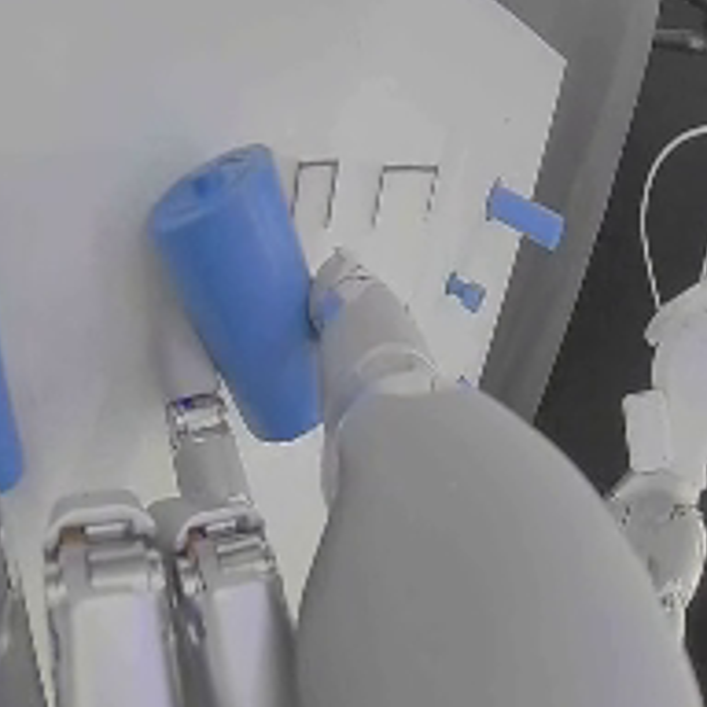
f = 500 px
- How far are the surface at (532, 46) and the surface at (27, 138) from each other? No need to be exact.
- 29 centimeters.
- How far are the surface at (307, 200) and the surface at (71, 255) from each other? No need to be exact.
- 8 centimeters.
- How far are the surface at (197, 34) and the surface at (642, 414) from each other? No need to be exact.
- 35 centimeters.
